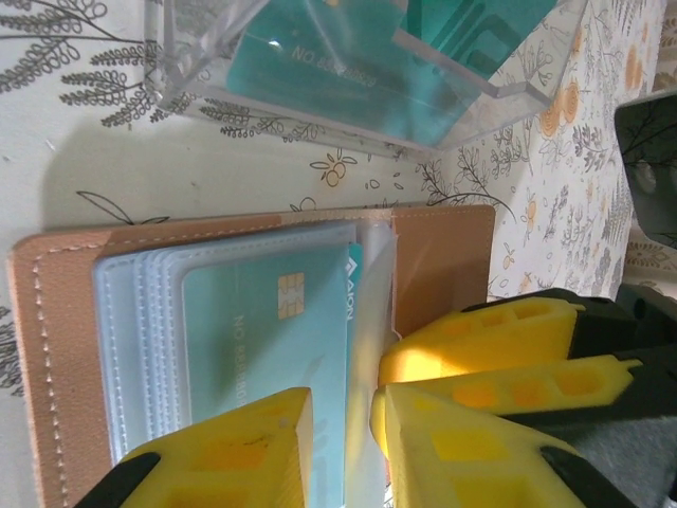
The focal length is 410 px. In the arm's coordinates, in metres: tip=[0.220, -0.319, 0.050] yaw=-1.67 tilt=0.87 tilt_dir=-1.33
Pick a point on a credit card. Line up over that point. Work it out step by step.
Credit card: pixel (264, 339)
Going straight down, the gripper lands at: (292, 378)
Error right in the picture ≈ -0.007 m
Error up in the picture ≈ 0.013 m
Picture right, in the arm's axes = (cos(yaw), sin(yaw)) = (cos(-1.67), sin(-1.67)) = (-0.099, -0.995)
Picture up, in the arm's axes = (-sin(yaw), cos(yaw)) = (0.995, -0.099)
Move = error right · picture right + error up · picture up = -0.007 · (-0.099, -0.995) + 0.013 · (0.995, -0.099) = (0.014, 0.006) m
New position = tip + move = (0.220, -0.319) + (0.014, 0.006) = (0.234, -0.313) m
Length of the move = √(0.014² + 0.006²) = 0.015 m
Lined up before the move (within 0.02 m)? 0.015 < 0.02, so yes
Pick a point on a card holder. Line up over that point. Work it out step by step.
Card holder: pixel (444, 254)
Going straight down, the gripper lands at: (292, 378)
Error right in the picture ≈ 0.074 m
Error up in the picture ≈ 0.021 m
Picture right, in the arm's axes = (cos(yaw), sin(yaw)) = (cos(-1.67), sin(-1.67)) = (-0.099, -0.995)
Picture up, in the arm's axes = (-sin(yaw), cos(yaw)) = (0.995, -0.099)
Move = error right · picture right + error up · picture up = 0.074 · (-0.099, -0.995) + 0.021 · (0.995, -0.099) = (0.014, -0.076) m
New position = tip + move = (0.220, -0.319) + (0.014, -0.076) = (0.234, -0.395) m
Length of the move = √(0.014² + (-0.076)²) = 0.077 m
Lined up before the move (within 0.02 m)? 0.077 ≥ 0.02, so no
